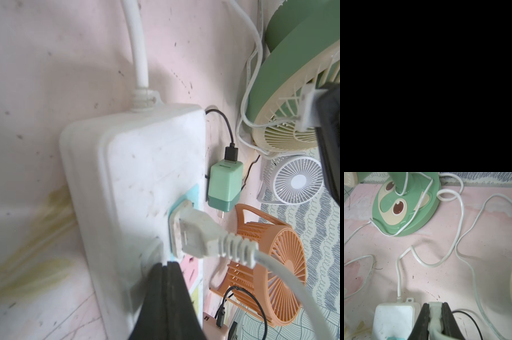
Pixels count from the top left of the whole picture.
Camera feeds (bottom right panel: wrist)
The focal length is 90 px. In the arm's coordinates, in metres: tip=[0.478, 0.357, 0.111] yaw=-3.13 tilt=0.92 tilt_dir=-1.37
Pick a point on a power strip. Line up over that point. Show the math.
Power strip: pixel (394, 320)
Spot straight below the gripper: (435, 308)
Error right in the image ≈ -0.082 m
Error up in the image ≈ -0.020 m
Image right, in the arm's axes = (cos(yaw), sin(yaw)) = (cos(-3.13), sin(-3.13)) = (-1.000, -0.012)
Image up, in the arm's axes = (-sin(yaw), cos(yaw)) = (0.012, -1.000)
Move = error right × image right + error up × image up = -0.082 × (-1.000, -0.012) + (-0.020) × (0.012, -1.000) = (0.082, 0.021) m
Goal = tip + move = (0.478, 0.357) + (0.082, 0.021) = (0.560, 0.378) m
Distance to move = √(0.082² + 0.021²) = 0.085 m
Lined up to begin with (within 0.02 m)? 0.085 ≥ 0.02, so no
